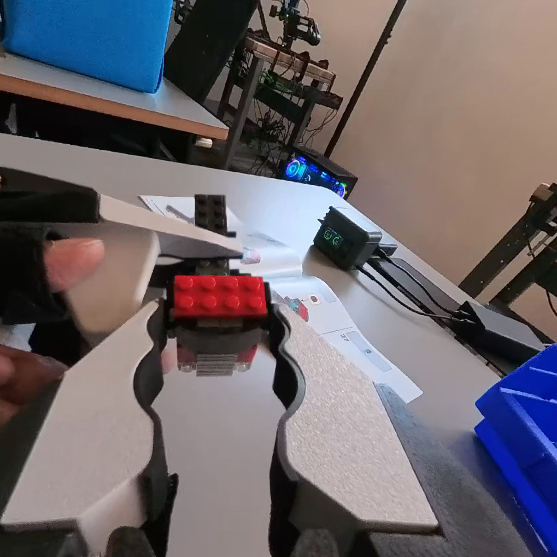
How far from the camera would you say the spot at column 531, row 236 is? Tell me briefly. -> 1.61 meters, roughly.
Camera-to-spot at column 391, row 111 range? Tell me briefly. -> It's about 3.15 meters away.
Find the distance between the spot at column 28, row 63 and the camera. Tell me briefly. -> It's 0.94 meters away.
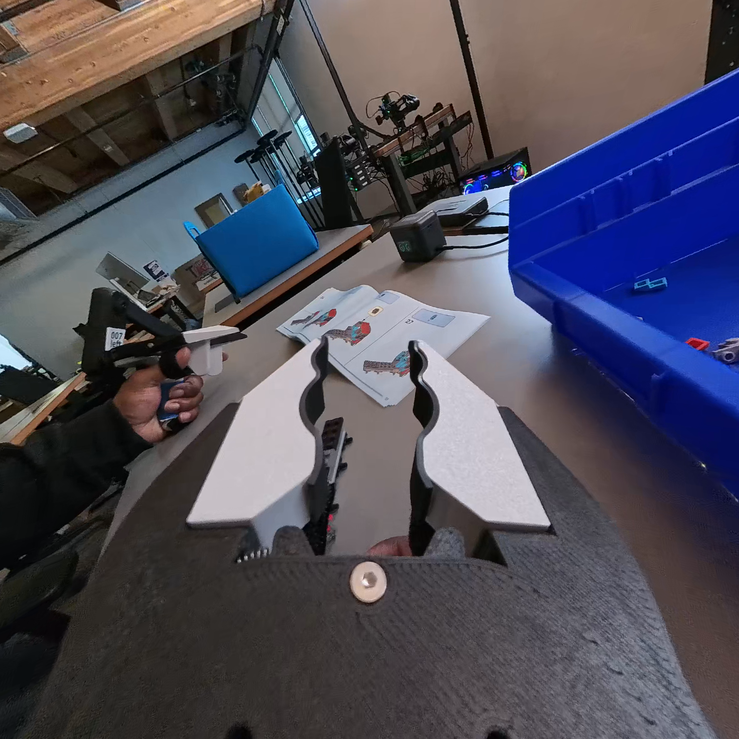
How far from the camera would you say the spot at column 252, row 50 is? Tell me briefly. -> 4.74 meters, roughly.
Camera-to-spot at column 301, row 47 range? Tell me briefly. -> It's about 3.96 meters away.
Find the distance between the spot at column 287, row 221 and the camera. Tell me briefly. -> It's 1.21 meters away.
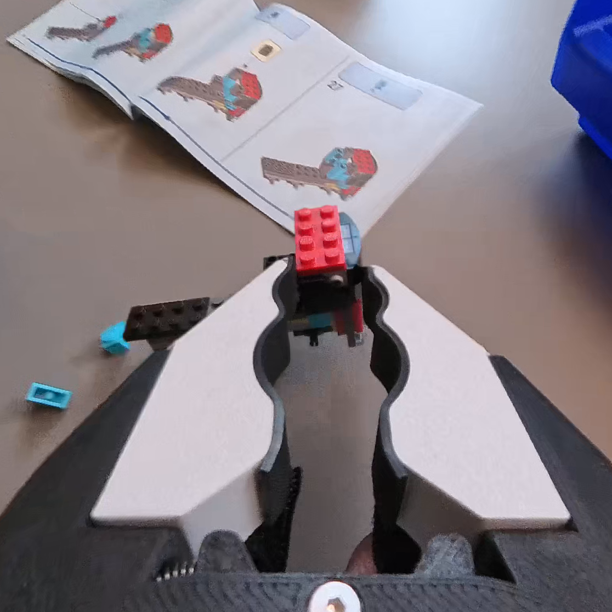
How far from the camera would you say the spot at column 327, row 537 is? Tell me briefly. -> 0.16 meters, roughly.
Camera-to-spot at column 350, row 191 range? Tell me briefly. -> It's about 0.24 meters away.
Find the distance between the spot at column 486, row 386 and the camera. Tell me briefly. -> It's 0.09 meters away.
